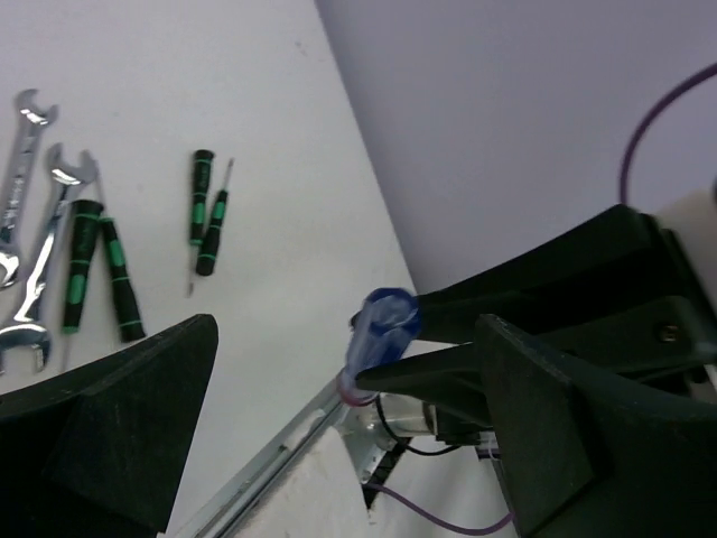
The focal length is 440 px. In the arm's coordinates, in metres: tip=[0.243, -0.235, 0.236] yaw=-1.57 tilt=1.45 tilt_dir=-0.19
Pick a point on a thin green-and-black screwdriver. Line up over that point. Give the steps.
Thin green-and-black screwdriver: pixel (213, 238)
Going straight down, the gripper lands at: (30, 398)
Offset right in the image ≈ 0.102 m
Offset up in the image ≈ 0.165 m
Image right, in the arm's axes = (cos(yaw), sin(yaw)) = (cos(-1.57), sin(-1.57)) = (0.001, -1.000)
Image up, in the arm's axes = (-sin(yaw), cos(yaw)) = (1.000, 0.001)
Move = offset right × image right + offset up × image up = 0.102 × (0.001, -1.000) + 0.165 × (1.000, 0.001) = (0.165, -0.102) m
New position = tip + move = (0.243, -0.235) + (0.165, -0.102) = (0.408, -0.337) m
Length of the move = √(0.165² + (-0.102)²) = 0.194 m
Lined up to begin with (within 0.02 m)? 0.194 ≥ 0.02, so no
